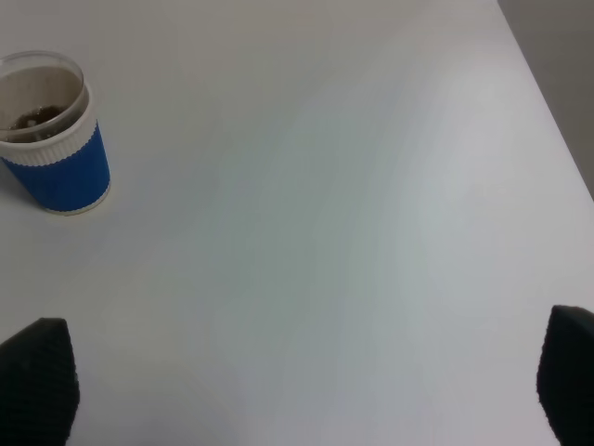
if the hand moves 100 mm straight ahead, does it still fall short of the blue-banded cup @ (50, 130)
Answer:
yes
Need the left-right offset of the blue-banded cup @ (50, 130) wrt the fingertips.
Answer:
left 153 mm
